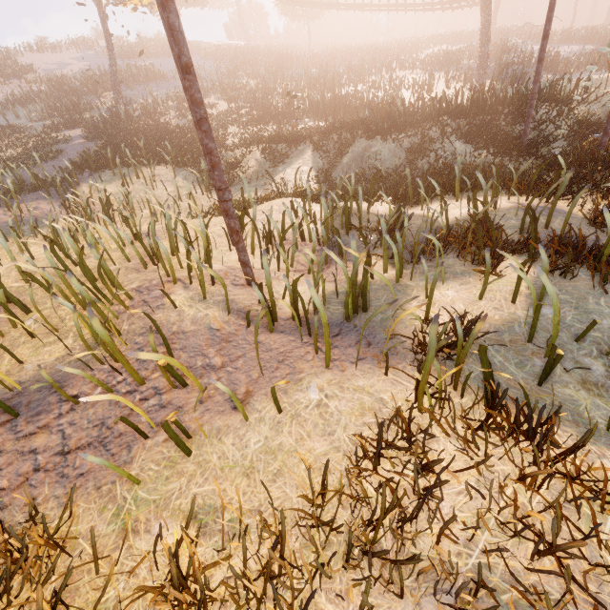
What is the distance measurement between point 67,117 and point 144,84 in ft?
33.4

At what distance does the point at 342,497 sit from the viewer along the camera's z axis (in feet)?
8.17

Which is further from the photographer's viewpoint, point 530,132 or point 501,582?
point 530,132

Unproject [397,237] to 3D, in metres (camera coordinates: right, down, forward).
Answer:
(1.49, -1.08, 4.89)

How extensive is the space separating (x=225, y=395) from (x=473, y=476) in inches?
97.4

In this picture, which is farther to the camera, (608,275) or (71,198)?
(71,198)

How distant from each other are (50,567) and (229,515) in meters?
1.27

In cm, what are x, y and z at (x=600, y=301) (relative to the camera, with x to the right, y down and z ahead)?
(367, -4, 379)

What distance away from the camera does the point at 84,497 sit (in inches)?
113

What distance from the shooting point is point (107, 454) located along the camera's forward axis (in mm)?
3131

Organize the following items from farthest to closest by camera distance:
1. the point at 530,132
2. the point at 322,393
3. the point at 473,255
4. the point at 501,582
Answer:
1. the point at 530,132
2. the point at 473,255
3. the point at 322,393
4. the point at 501,582

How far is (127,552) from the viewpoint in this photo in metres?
2.40

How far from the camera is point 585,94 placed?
13.8 meters

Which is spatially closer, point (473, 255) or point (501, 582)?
point (501, 582)

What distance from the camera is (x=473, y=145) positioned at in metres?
10.6

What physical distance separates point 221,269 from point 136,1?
2677 cm

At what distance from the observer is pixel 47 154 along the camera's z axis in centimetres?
1465

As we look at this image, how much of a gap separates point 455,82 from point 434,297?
84.5ft

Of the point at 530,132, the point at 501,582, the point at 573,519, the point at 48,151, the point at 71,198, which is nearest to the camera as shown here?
the point at 501,582

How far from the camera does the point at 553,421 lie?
2.39 meters

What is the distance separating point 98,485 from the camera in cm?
292

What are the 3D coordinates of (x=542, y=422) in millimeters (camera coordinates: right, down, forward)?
(1969, 975, 2525)

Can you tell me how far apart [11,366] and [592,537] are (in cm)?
613
